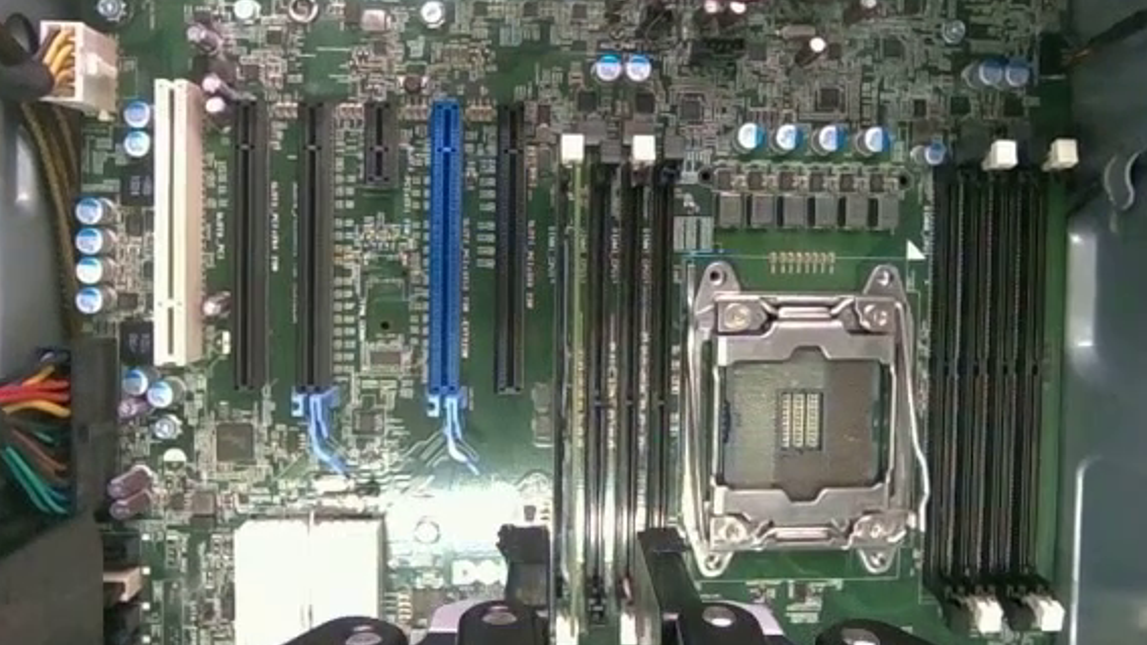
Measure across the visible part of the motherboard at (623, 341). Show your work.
True size: about 30.5 cm
Opposite edges: (121, 355), (1059, 329)
Size in the image = sqrt((1059 - 121)^2 + (355 - 329)^2) = 938 px
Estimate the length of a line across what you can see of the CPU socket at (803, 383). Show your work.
True size: about 8.2 cm
Opposite edges: (802, 295), (805, 547)
Size in the image = sqrt((805 - 802)^2 + (547 - 295)^2) = 252 px
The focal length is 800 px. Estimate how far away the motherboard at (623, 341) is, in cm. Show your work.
Distance = focal length * true size / size in the image = 800 * 30.5 / 938 = 26.0 cm
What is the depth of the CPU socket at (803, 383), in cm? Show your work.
Distance = focal length * true size / size in the image = 800 * 8.2 / 252 = 26.0 cm
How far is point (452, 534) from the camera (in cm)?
25.6
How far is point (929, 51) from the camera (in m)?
0.262
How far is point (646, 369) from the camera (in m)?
0.258
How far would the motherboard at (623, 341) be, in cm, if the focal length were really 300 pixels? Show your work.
Distance = focal length * true size / size in the image = 300 * 30.5 / 938 = 9.8 cm
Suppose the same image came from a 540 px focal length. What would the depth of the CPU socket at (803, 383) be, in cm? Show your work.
Distance = focal length * true size / size in the image = 540 * 8.2 / 252 = 17.6 cm
